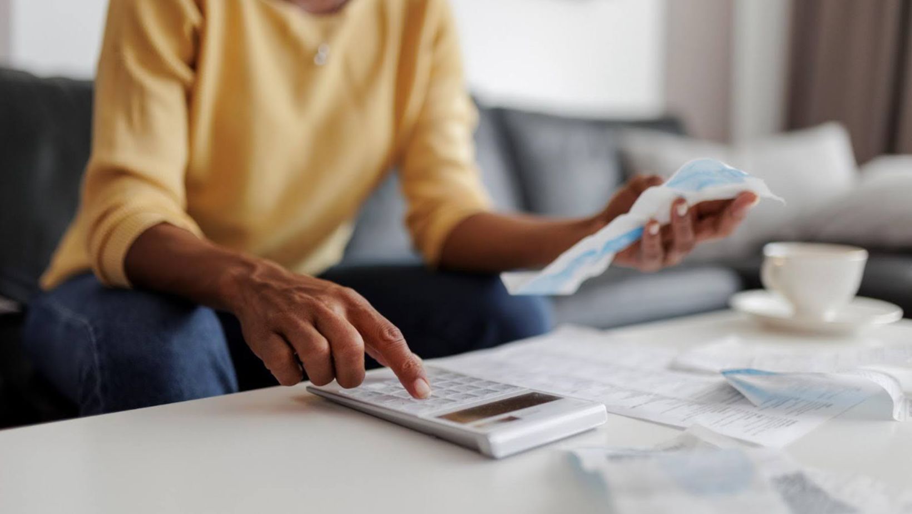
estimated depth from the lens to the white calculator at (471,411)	63.8 cm
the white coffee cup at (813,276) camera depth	91.9 cm
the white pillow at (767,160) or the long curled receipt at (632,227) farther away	the white pillow
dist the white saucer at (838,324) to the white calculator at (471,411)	40.3 cm
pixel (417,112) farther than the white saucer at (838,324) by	21.5 cm
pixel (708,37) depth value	253.1 cm
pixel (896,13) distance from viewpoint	228.7 cm
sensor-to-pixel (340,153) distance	104.1 cm
